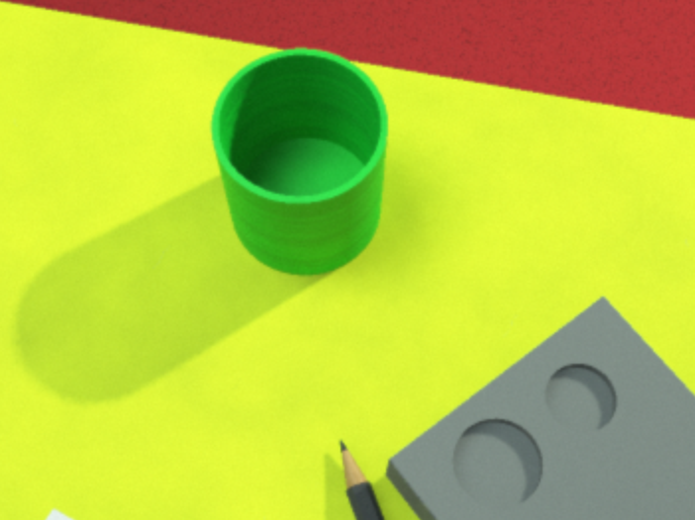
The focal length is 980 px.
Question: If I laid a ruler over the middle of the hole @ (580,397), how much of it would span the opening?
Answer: 3 centimetres

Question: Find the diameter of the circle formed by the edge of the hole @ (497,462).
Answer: 3 centimetres

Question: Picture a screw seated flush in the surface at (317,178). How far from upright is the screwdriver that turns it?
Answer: 0°

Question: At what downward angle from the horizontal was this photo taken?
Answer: 67°

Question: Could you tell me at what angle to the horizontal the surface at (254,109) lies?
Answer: 90°

